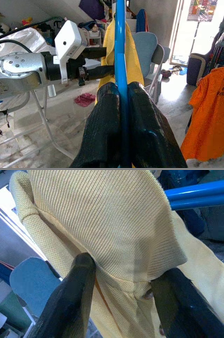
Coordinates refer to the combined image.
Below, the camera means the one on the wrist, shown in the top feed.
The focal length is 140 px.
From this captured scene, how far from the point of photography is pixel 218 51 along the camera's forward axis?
1.14m

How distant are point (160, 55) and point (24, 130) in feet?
4.34

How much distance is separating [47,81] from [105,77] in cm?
10.8

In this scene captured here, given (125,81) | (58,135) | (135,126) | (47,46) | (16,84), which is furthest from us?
(58,135)

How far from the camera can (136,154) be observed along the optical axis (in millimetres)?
62

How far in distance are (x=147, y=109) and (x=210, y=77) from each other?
736mm

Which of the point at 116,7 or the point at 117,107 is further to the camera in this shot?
the point at 116,7

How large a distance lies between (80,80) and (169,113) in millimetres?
1324

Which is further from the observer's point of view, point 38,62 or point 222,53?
point 222,53

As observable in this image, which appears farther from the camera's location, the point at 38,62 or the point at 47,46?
the point at 47,46

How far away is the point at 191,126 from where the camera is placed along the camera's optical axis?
756 millimetres

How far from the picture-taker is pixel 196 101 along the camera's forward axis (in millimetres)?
695

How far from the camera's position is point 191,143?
78.4cm

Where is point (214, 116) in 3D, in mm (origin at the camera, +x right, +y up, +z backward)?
(520, -169, -714)

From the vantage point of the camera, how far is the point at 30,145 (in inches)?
41.90

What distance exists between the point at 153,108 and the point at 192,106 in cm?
77.3

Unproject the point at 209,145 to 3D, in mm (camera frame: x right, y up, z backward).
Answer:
(547, -347, -794)

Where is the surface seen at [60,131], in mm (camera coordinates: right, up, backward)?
(-429, -400, -1172)

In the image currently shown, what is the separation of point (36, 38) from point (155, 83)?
93.4 cm

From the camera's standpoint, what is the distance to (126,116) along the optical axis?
0.08 metres

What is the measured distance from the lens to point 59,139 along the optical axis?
110.1 centimetres

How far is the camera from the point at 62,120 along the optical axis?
1.29 meters

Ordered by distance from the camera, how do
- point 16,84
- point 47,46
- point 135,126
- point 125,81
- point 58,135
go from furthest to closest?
point 58,135 > point 47,46 > point 16,84 > point 125,81 > point 135,126
